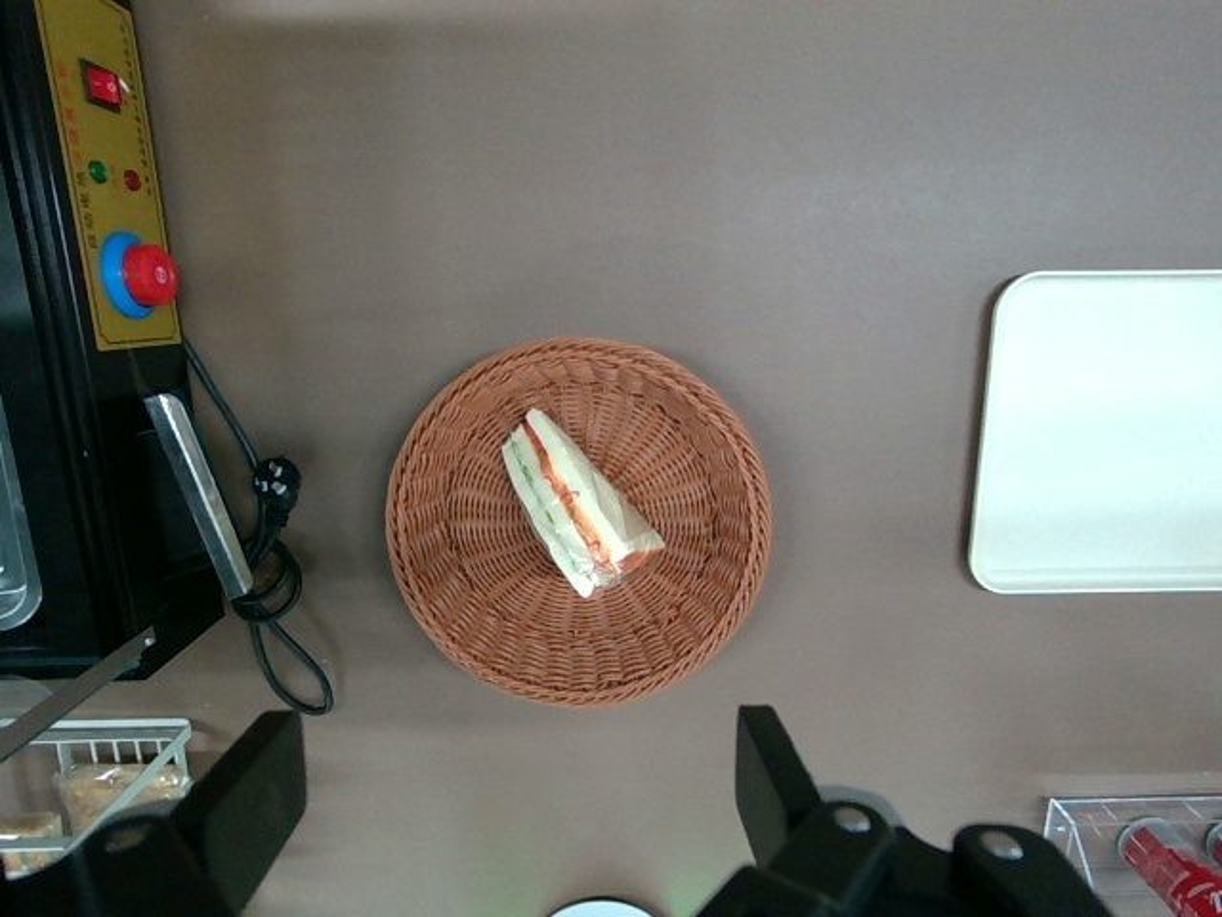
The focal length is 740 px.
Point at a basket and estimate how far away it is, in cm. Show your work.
Location: (461, 633)
Opposite edges: (386, 522), (770, 522)
Size in the image = 770 − 386 = 384 px
True size ≈ 29.2 cm
Distance = focal length × true size ÷ size in the image = 740 × 29.2 ÷ 384 = 56.3 cm
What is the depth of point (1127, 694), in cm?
65.9
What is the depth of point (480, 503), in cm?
60.3
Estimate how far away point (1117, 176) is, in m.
0.563
